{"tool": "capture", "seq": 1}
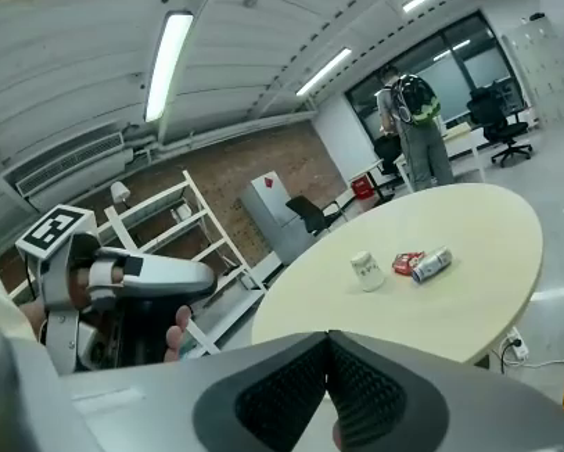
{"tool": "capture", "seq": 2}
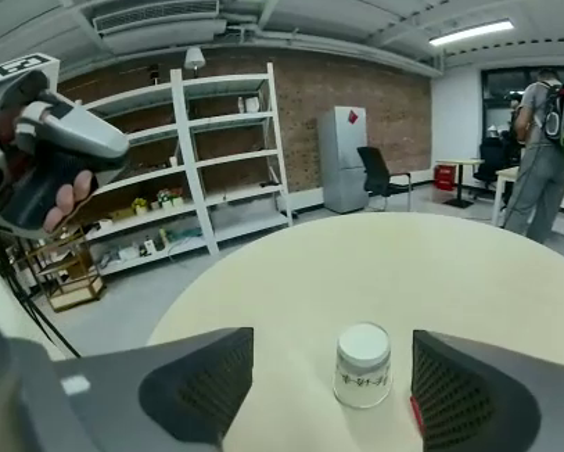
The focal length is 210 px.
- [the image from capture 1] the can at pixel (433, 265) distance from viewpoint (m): 0.36
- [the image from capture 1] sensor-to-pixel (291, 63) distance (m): 2.82
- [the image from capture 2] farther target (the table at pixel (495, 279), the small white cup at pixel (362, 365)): table
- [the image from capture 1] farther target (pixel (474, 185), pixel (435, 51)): pixel (435, 51)
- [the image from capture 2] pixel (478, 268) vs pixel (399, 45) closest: pixel (478, 268)
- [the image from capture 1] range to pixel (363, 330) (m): 0.37
